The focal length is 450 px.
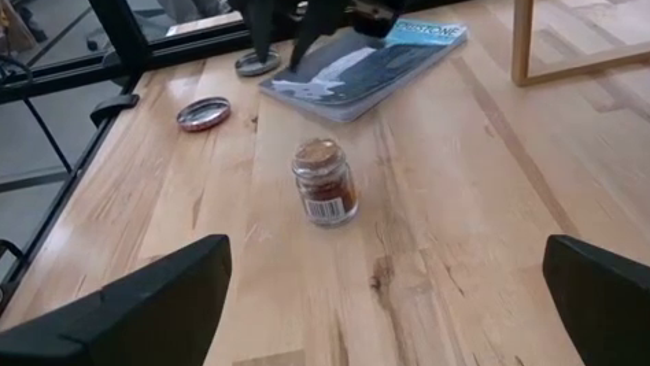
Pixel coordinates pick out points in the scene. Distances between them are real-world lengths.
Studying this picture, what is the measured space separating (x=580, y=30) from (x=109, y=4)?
0.591 m

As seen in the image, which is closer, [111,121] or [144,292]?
[144,292]

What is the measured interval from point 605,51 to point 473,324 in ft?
1.142

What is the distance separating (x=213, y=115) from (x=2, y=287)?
243 mm

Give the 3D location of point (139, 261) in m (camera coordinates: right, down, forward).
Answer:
(-0.143, 0.061, 0.355)

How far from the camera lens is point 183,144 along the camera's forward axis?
1.569 ft

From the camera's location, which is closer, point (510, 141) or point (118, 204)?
point (510, 141)

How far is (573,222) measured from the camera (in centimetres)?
29.0

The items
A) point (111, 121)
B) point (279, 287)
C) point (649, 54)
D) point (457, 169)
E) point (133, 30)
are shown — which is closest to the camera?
point (279, 287)

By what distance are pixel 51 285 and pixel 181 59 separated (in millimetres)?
398

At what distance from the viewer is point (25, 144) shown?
7.643 ft

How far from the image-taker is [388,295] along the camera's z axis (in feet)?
0.915

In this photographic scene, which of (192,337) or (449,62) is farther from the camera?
(449,62)

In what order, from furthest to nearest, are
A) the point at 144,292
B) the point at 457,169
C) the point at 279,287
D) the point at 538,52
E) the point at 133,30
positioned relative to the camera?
the point at 133,30
the point at 538,52
the point at 457,169
the point at 279,287
the point at 144,292

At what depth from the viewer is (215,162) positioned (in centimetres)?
43.9

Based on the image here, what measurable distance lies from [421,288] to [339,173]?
0.310ft

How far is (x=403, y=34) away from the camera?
55.6 cm

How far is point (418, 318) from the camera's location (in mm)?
262

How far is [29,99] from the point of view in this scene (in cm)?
71.2

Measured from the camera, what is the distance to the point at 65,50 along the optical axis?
3315mm

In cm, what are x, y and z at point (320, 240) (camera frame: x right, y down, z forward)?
(-0.3, 4.2, 32.9)

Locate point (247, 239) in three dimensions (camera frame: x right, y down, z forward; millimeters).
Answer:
(-59, 43, 347)

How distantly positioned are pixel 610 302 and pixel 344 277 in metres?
0.224
